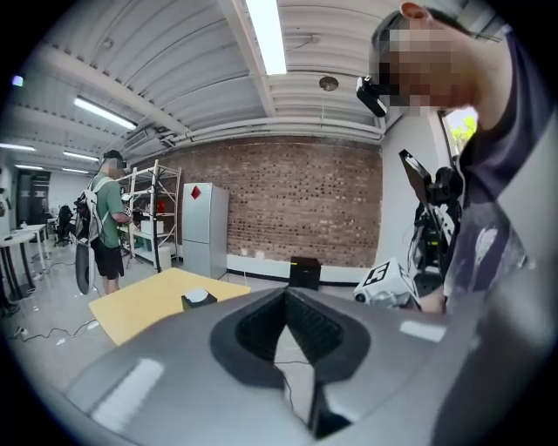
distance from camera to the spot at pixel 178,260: 2.38 m
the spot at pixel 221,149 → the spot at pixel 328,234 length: 2.52 m
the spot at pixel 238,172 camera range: 2.21 m
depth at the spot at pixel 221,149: 2.23 m
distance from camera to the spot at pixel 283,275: 2.20 m
